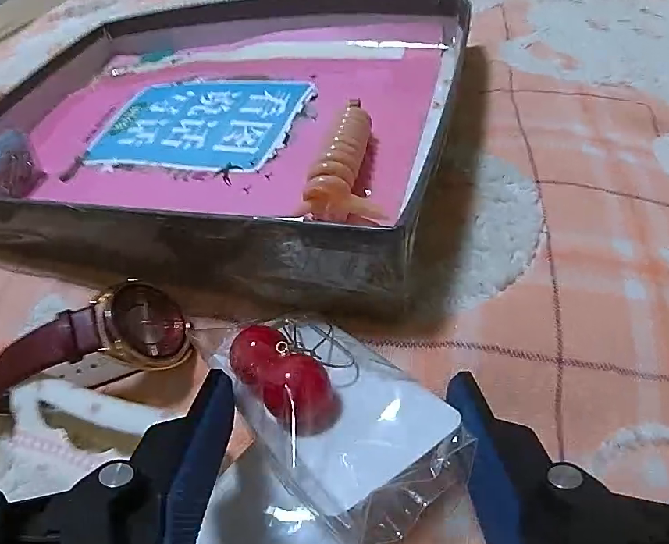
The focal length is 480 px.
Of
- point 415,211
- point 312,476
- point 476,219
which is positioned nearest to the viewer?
point 312,476

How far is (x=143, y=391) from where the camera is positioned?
6.01 inches

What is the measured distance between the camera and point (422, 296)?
155 millimetres

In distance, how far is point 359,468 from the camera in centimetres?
9.8

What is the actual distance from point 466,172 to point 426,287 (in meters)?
0.063

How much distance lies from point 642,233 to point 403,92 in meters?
0.149

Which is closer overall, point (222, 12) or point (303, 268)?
point (303, 268)

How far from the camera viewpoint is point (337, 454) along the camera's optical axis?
0.332ft

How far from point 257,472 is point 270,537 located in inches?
0.74

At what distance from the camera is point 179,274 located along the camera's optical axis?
0.545 feet

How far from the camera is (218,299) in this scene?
17.0cm

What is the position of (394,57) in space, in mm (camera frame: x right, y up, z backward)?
(37, 134, -278)

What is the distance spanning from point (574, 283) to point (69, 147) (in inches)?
11.26

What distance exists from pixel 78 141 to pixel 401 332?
0.790 ft

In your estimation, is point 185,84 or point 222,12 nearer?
point 185,84

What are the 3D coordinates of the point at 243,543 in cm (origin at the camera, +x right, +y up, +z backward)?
(-2.4, -7.1, -10.9)

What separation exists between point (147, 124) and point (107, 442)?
0.195 m

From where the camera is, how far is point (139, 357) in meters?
0.141

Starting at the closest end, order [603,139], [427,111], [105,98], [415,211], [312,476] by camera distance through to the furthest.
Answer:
[312,476] → [415,211] → [603,139] → [427,111] → [105,98]

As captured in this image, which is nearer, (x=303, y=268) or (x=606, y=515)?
(x=606, y=515)

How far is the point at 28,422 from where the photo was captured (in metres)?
0.125

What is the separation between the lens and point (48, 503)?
0.227 ft

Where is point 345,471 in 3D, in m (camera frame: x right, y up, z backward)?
(0.002, -0.043, -0.098)
